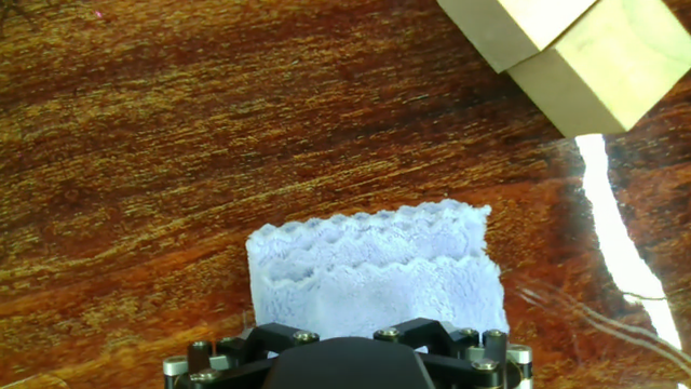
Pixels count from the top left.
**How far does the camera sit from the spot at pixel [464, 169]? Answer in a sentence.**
Along the camera's viewing axis, the spot at pixel [464, 169] is 30.9 centimetres out.

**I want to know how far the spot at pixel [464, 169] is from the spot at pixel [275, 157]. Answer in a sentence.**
A string stretched from the spot at pixel [464, 169] to the spot at pixel [275, 157] would measure 11.9 centimetres.

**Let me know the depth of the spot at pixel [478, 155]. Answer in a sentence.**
The image puts the spot at pixel [478, 155] at a depth of 30.9 centimetres.

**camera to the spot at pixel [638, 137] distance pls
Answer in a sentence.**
The scene depth at the spot at pixel [638, 137] is 31.8 centimetres.

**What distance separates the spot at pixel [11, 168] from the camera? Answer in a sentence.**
The estimated depth of the spot at pixel [11, 168] from the camera is 28.3 centimetres.

